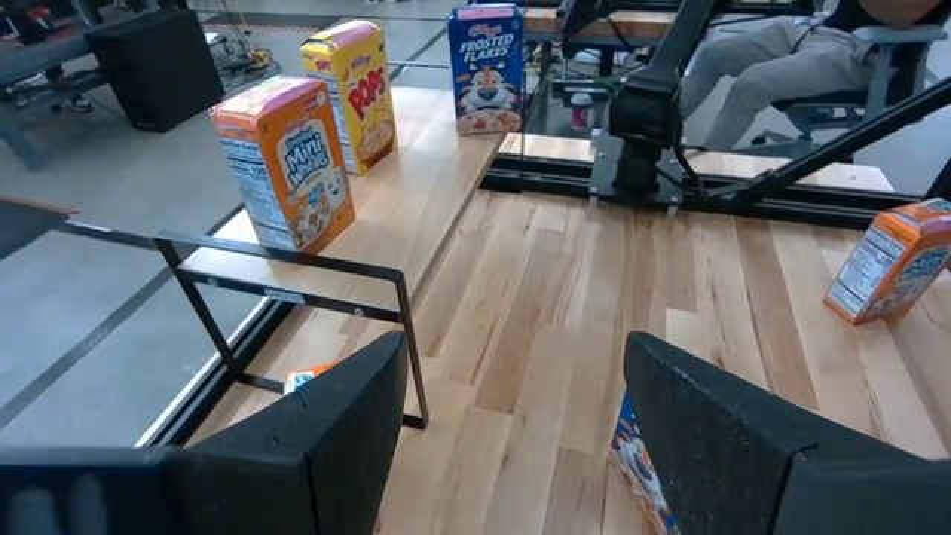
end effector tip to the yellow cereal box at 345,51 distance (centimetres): 39
